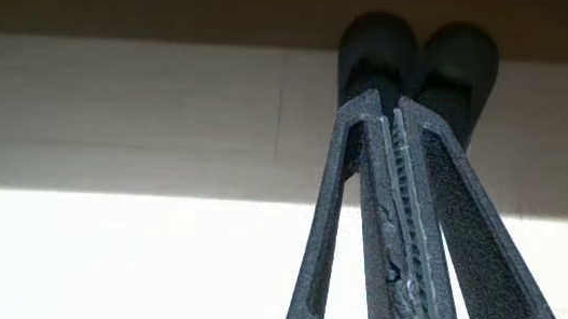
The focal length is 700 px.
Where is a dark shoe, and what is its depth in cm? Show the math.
Pixel: (378, 51)
Endpoints: (338, 54), (411, 69)
Size in pixels = √((411 - 338)² + (69 - 54)²) = 75 px
Real size ≈ 10.3 cm
Depth = focal length × real size / size in pixels = 700 × 10.3 / 75 = 96.1 cm
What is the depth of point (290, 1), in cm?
105.5
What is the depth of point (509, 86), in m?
0.97
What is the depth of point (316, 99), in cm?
94.1
